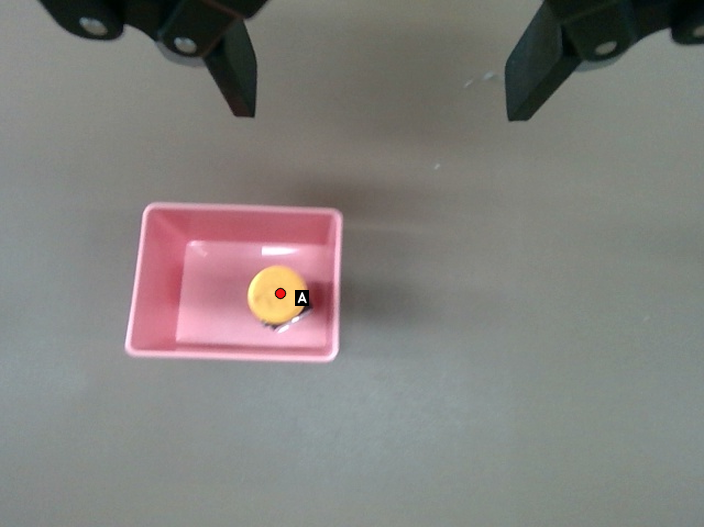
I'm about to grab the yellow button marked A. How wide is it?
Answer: 1.6 in
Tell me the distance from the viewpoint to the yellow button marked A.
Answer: 11.2 in
